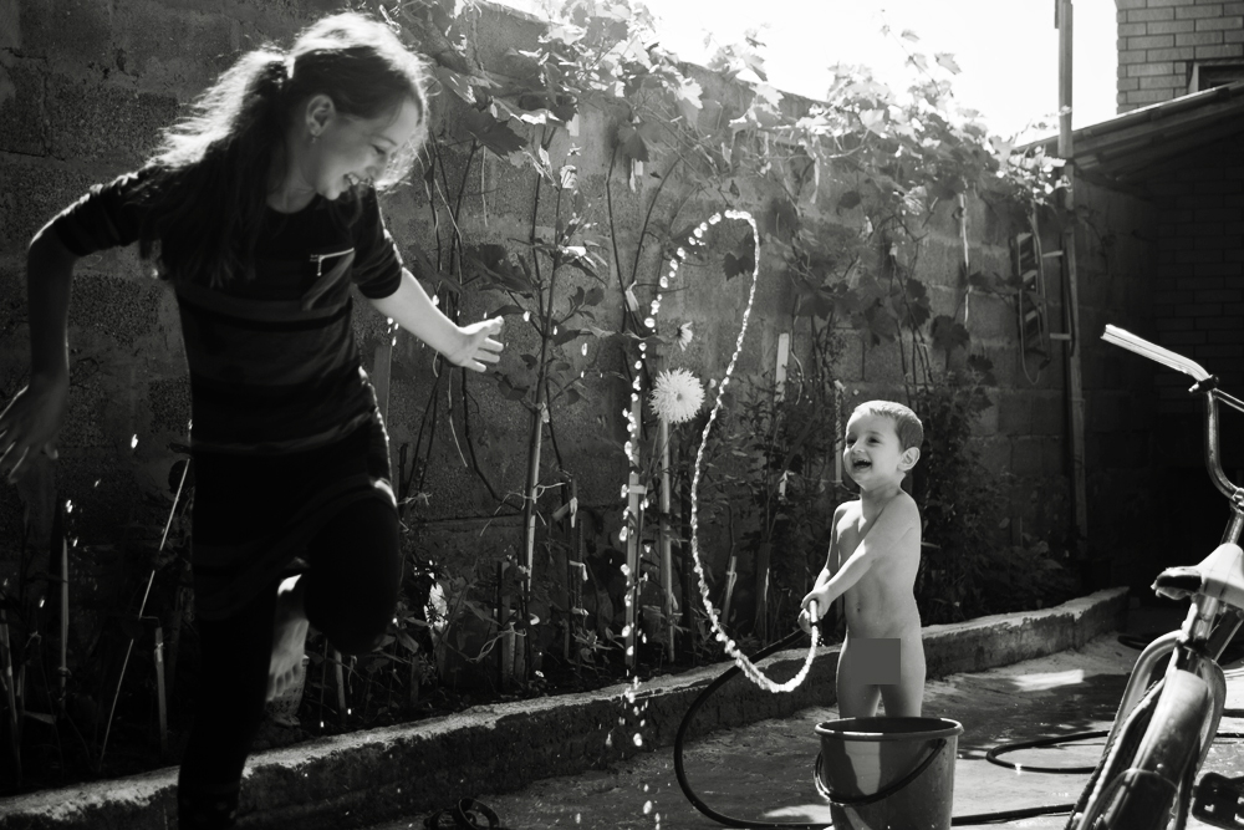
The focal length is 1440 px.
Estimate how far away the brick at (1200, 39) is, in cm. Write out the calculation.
Edge pixels: (1169, 36), (1224, 41)
Real span ≈ 45.3 cm
Span in the image = √((1224 - 1169)² + (41 - 36)²) = 55 px
Distance = focal length · real span / span in the image = 1440 · 45.3 / 55 = 1186.0 cm
